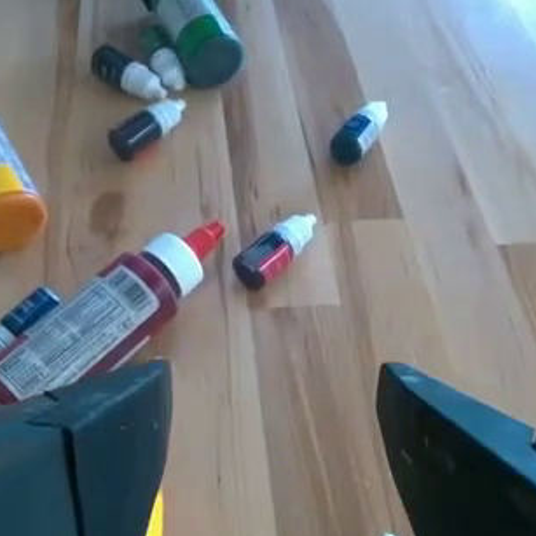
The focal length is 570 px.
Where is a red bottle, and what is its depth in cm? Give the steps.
Pixel: (100, 329)
Opposite edges: (86, 285), (139, 350)
Size in the image = √((139 − 86)² + (350 − 285)²) = 84 px
Actual size ≈ 3.3 cm
Depth = focal length × actual size / size in the image = 570 × 3.3 / 84 = 22.4 cm
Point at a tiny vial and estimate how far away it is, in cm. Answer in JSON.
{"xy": [262, 261], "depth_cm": 25.9}
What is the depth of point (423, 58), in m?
0.38
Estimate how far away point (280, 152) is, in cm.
31.9
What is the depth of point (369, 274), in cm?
27.9
